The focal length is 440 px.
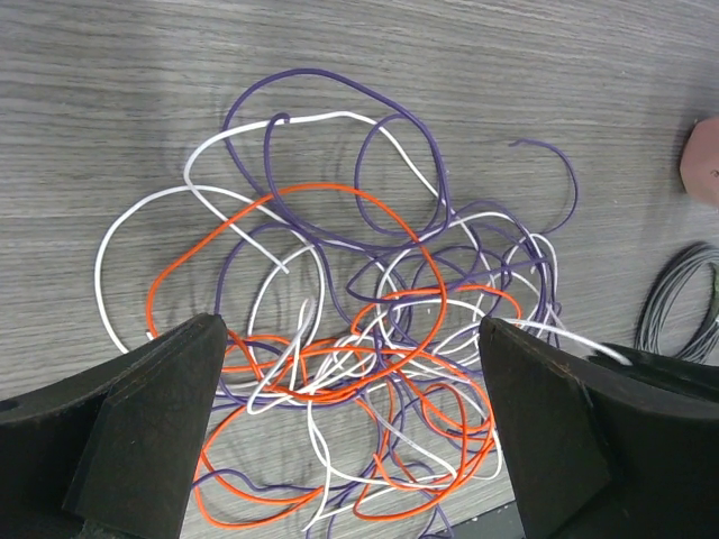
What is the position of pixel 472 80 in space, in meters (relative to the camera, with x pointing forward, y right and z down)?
(0.224, 0.057, -0.098)

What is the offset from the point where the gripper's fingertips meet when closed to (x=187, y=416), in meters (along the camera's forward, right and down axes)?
(-0.034, -0.042, 0.020)

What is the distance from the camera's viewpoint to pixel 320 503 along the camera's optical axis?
0.254 metres

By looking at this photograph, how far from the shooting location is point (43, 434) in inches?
2.48

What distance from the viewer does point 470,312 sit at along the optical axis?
26.7cm

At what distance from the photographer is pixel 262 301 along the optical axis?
20.6 cm

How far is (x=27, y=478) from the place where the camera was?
0.198ft

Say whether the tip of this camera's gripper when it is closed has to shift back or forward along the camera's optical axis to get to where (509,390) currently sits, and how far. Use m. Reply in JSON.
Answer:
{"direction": "back", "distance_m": 0.029}

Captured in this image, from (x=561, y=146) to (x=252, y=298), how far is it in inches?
7.90

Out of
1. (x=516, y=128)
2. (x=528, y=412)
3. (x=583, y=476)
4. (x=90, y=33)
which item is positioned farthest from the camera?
(x=516, y=128)

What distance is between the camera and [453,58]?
21.6cm

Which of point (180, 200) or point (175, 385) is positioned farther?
point (180, 200)

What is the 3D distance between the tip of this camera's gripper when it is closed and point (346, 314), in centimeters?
7.9

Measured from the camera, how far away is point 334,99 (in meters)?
0.195

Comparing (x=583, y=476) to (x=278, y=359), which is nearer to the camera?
(x=583, y=476)

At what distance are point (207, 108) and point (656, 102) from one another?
288mm

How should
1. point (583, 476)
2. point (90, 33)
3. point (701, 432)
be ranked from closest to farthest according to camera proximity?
1. point (701, 432)
2. point (583, 476)
3. point (90, 33)

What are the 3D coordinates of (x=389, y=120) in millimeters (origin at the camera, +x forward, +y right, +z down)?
(210, 14, -72)

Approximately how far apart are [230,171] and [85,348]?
0.307 ft

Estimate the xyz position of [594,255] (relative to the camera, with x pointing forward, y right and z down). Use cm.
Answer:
(30.5, 16.3, -1.2)

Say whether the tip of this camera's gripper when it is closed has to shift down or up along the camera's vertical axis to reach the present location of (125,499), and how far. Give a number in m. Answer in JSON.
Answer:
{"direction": "down", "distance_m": 0.026}

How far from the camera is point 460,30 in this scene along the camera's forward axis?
214mm

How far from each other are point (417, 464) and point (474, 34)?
0.248 meters

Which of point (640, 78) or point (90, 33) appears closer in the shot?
point (90, 33)

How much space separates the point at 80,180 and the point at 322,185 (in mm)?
95

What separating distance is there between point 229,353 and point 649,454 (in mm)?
176

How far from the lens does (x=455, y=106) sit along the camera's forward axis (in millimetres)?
224
